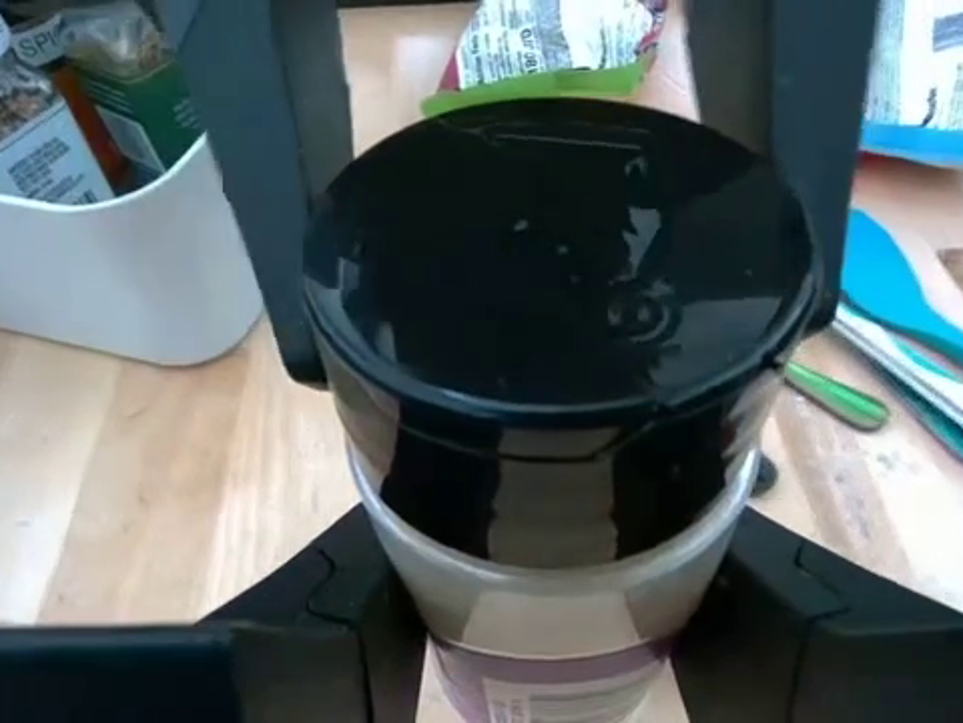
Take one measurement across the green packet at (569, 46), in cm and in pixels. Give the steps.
Actual size ~ 9.9 cm
Opposite edges: (453, 58), (658, 37)
Size in the image = sqrt((658 - 453)**2 + (58 - 37)**2) = 206 px
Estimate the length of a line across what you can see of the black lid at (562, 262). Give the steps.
Actual size ~ 4.3 cm
Opposite edges: (305, 262), (815, 262)
Size in the image = 815 - 305 = 510 px
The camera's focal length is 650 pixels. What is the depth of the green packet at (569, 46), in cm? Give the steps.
Distance = focal length * actual size / size in the image = 650 * 9.9 / 206 = 31.2 cm
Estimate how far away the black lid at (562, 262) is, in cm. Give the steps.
Distance = focal length * actual size / size in the image = 650 * 4.3 / 510 = 5.5 cm
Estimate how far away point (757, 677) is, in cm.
6.7
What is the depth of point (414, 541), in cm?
6.0
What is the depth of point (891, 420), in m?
0.219
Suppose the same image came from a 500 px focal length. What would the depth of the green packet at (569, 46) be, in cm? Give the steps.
Distance = focal length * actual size / size in the image = 500 * 9.9 / 206 = 24.0 cm
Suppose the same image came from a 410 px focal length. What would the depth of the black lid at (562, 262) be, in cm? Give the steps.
Distance = focal length * actual size / size in the image = 410 * 4.3 / 510 = 3.5 cm
